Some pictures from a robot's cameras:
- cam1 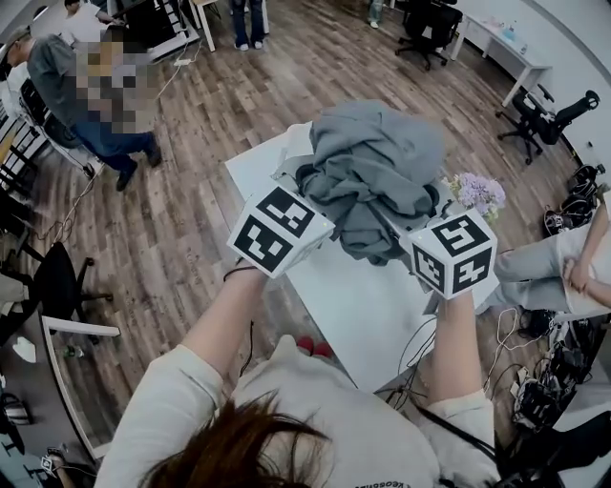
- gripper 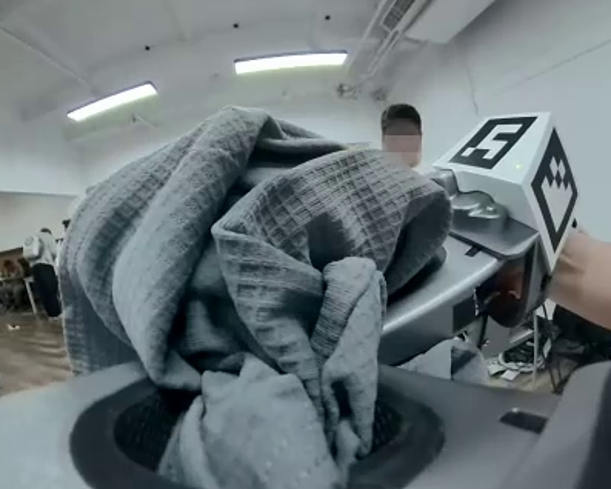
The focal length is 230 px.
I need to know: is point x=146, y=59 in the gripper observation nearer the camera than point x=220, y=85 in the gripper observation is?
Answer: yes
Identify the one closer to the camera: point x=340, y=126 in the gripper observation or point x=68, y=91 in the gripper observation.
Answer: point x=68, y=91 in the gripper observation
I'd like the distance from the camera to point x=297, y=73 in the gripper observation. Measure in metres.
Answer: 2.97 metres
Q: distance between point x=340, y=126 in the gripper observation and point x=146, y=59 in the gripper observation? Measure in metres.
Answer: 3.07 metres
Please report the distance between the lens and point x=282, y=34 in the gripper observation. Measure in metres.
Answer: 2.23 metres
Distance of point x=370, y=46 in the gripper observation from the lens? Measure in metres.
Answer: 2.53 metres
